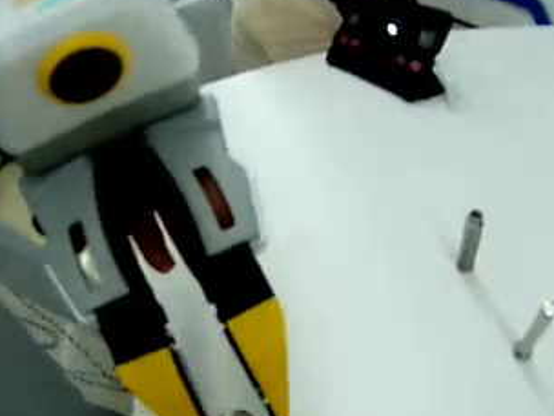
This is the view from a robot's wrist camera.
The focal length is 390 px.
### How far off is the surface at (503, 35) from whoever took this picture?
approximately 0.676 meters

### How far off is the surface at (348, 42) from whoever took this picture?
approximately 0.605 meters

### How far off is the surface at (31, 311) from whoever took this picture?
approximately 0.254 meters

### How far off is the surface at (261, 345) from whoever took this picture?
approximately 0.126 meters

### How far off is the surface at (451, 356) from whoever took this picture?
approximately 0.237 meters

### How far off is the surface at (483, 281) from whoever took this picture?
approximately 0.275 meters

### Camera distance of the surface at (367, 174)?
approximately 0.402 meters

